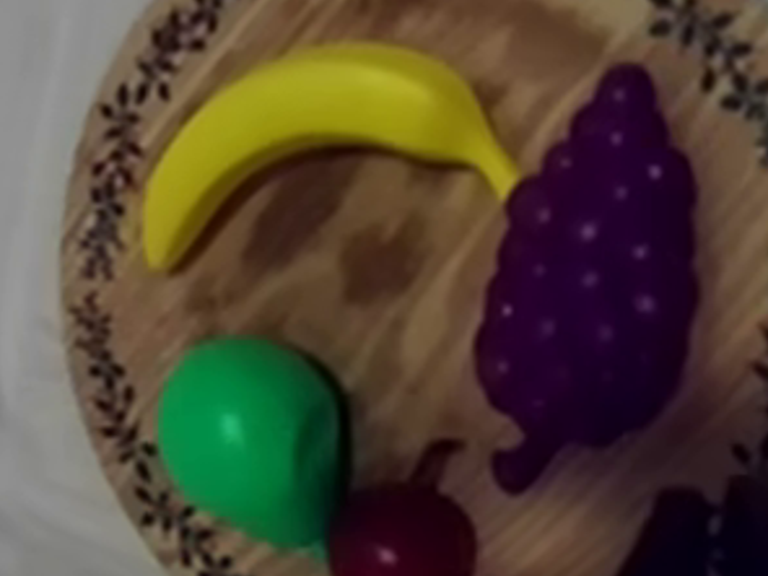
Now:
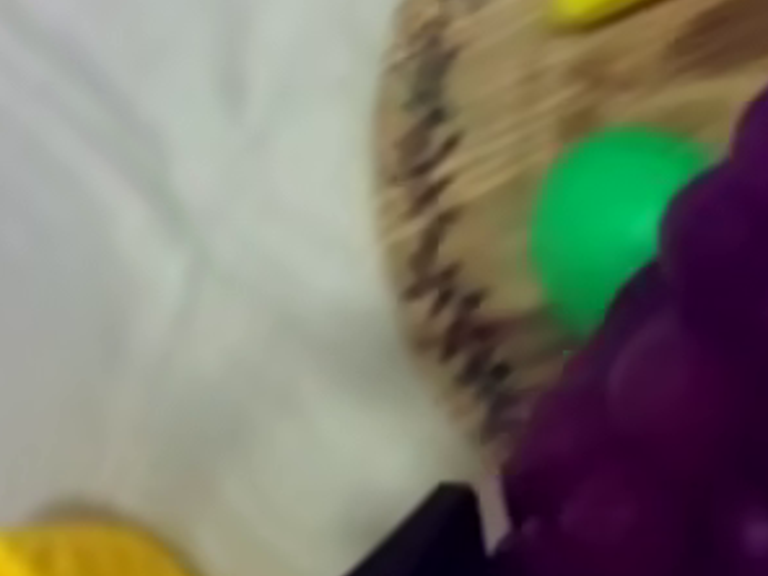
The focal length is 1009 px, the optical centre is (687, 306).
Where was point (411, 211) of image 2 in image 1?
[123, 454]
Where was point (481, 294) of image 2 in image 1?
[191, 505]
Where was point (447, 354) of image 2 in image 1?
[187, 559]
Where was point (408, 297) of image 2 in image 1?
[145, 523]
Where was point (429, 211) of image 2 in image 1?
[135, 450]
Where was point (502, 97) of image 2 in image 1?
[149, 343]
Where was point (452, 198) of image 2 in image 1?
[145, 435]
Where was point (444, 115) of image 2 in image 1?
[119, 370]
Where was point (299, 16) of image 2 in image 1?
[12, 327]
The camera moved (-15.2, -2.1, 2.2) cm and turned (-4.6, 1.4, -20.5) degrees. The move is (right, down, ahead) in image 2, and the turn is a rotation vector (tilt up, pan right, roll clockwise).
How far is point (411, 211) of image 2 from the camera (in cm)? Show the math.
In image 1: (123, 454)
Lens distortion: too large to triangulate
Depth by eye ≈ 34.5 cm
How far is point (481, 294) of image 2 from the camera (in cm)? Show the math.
In image 1: (191, 505)
Lens distortion: too large to triangulate
Depth by eye ≈ 34.6 cm
